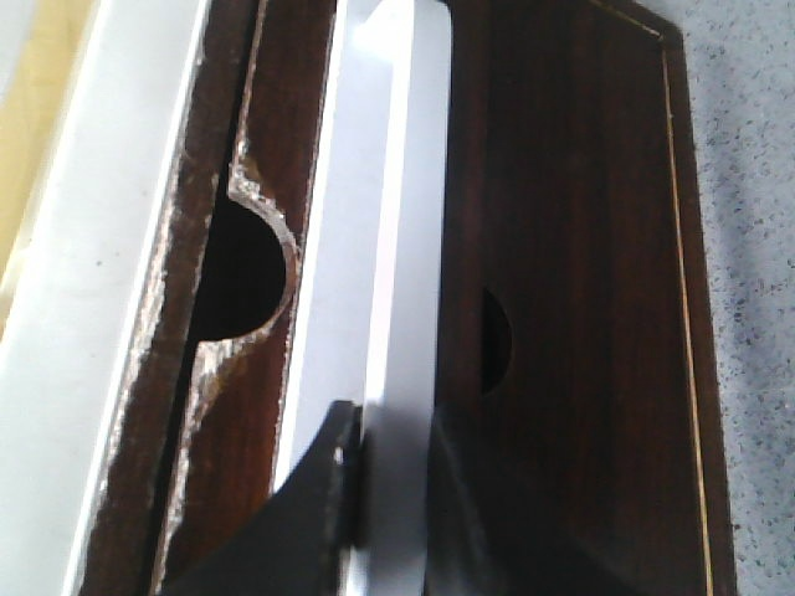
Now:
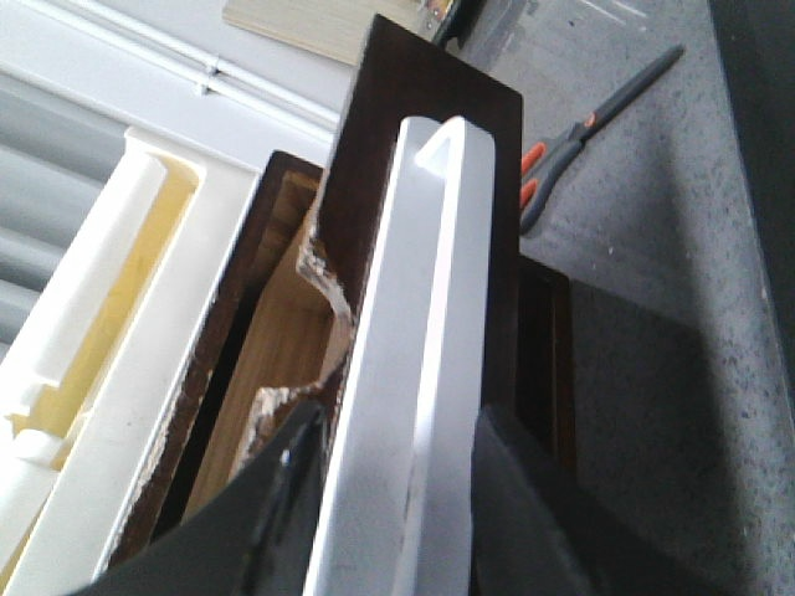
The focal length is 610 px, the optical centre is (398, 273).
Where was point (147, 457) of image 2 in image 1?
[138, 312]
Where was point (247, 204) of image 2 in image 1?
out of view
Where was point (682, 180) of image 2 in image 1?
out of view
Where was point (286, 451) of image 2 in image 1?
on the gripper
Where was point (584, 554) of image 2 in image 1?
on the gripper
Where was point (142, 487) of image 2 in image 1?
[139, 359]
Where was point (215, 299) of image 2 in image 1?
[200, 61]
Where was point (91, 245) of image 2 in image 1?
out of view
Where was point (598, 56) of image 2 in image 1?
out of view
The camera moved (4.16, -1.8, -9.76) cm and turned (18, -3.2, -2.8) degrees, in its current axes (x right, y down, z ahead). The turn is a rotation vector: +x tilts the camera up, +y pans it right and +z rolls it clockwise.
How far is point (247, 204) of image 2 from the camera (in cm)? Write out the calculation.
Match in image 1: out of view, so can't triangulate
Estimated depth ≈ 33.5 cm
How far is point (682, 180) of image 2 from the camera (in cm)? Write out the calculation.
Match in image 1: out of view, so can't triangulate
Estimated depth ≈ 34.1 cm
